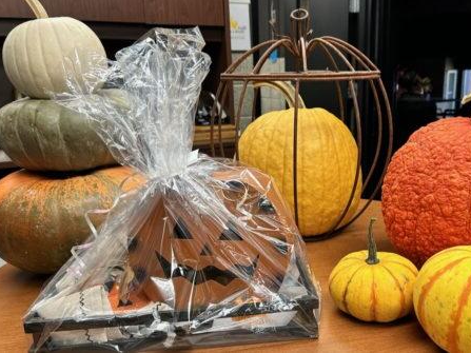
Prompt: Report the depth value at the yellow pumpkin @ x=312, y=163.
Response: It's about 86.0 cm away.

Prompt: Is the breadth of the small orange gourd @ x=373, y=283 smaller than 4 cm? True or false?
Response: False.

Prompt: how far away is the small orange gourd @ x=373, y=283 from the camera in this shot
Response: Its depth is about 65.5 cm.

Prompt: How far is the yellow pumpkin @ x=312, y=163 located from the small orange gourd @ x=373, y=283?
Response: It's about 25.8 cm.

